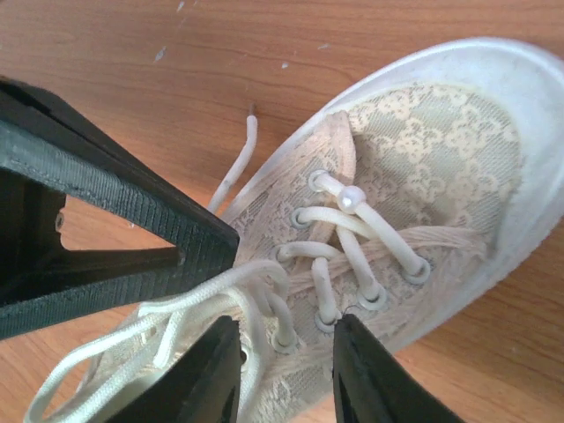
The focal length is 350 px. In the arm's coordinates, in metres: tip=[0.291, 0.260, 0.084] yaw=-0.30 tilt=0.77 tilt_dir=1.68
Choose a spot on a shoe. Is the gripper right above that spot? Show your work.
Shoe: at (418, 187)
Spot straight below the gripper: (299, 330)
Error right in the picture ≈ 0.037 m
Error up in the picture ≈ 0.050 m
Picture right, in the arm's axes = (cos(yaw), sin(yaw)) = (cos(-0.30), sin(-0.30)) = (0.955, -0.296)
Picture up, in the arm's axes = (-sin(yaw), cos(yaw)) = (0.296, 0.955)
Move = error right * picture right + error up * picture up = 0.037 * (0.955, -0.296) + 0.050 * (0.296, 0.955) = (0.050, 0.037) m
Goal = tip + move = (0.291, 0.260) + (0.050, 0.037) = (0.341, 0.297) m
Length of the move = sqrt(0.050^2 + 0.037^2) = 0.062 m
Lined up (within 0.02 m)? 0.062 >= 0.02, so no
